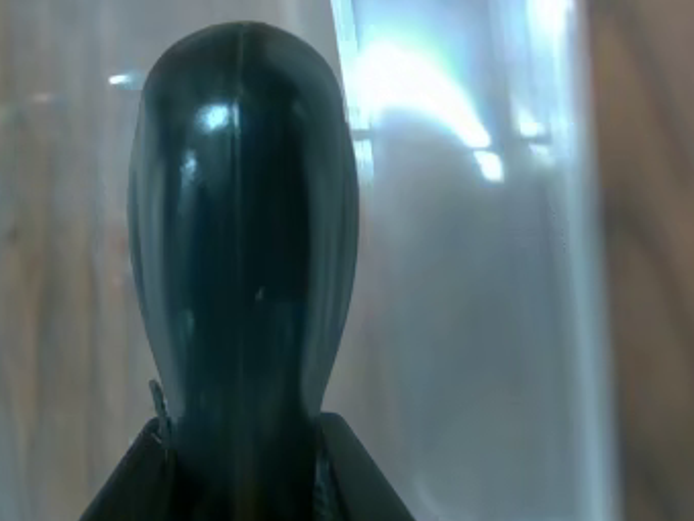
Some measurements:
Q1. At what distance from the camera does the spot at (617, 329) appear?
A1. 0.308 m

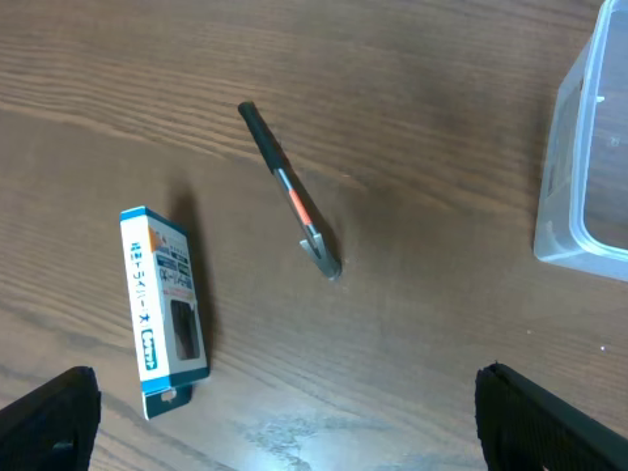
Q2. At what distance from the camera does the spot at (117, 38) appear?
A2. 0.447 m

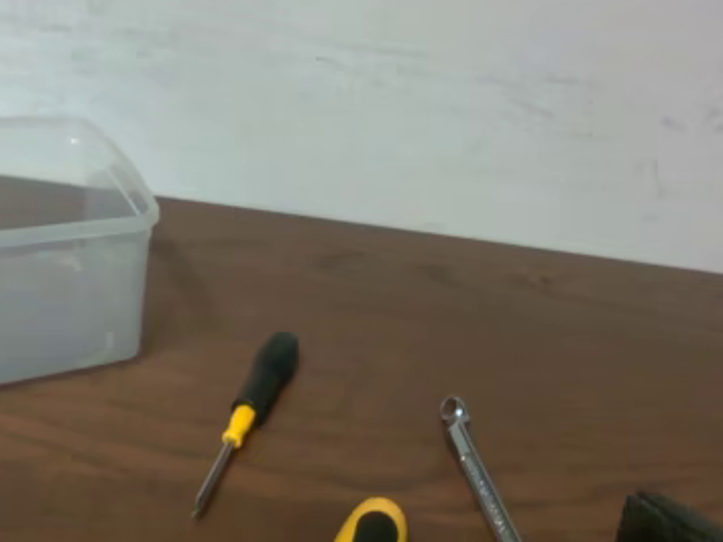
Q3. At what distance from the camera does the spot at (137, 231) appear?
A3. 0.326 m

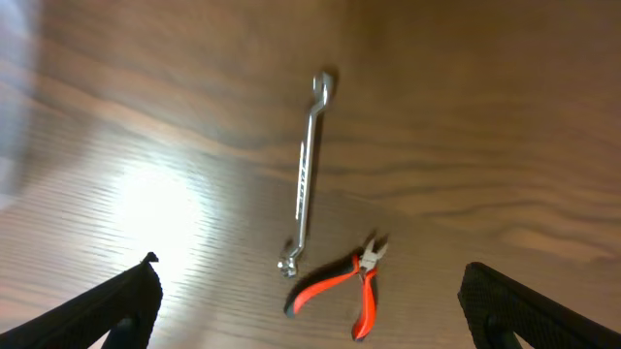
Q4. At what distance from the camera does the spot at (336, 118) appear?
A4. 0.236 m

